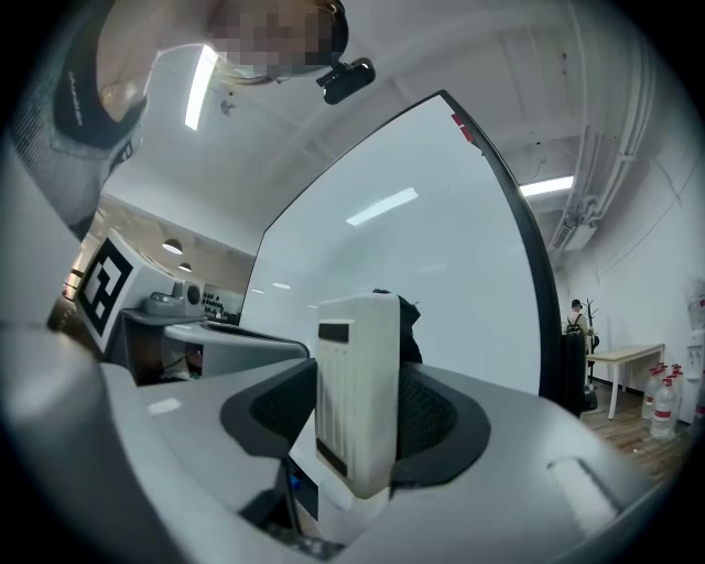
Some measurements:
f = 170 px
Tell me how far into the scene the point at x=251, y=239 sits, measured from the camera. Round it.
2.9 meters
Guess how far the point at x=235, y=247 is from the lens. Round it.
2.6 meters
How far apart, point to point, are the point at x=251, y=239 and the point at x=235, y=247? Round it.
0.4 meters
